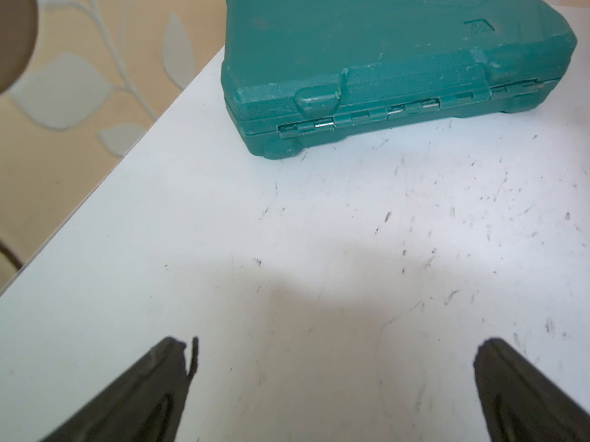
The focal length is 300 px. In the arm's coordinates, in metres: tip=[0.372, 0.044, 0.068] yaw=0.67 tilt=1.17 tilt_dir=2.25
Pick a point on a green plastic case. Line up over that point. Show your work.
Green plastic case: pixel (394, 47)
Spot straight below the gripper: (338, 385)
Error right in the picture ≈ 0.042 m
Error up in the picture ≈ 0.171 m
Picture right, in the arm's axes = (cos(yaw), sin(yaw)) = (cos(0.67), sin(0.67)) = (0.784, 0.621)
Picture up, in the arm's axes = (-sin(yaw), cos(yaw)) = (-0.621, 0.784)
Move = error right * picture right + error up * picture up = 0.042 * (0.784, 0.621) + 0.171 * (-0.621, 0.784) = (-0.073, 0.160) m
New position = tip + move = (0.372, 0.044) + (-0.073, 0.160) = (0.299, 0.204) m
Distance to move = sqrt((-0.073)^2 + 0.160^2) = 0.176 m
Already lined up (within 0.02 m)? 0.176 >= 0.02, so no
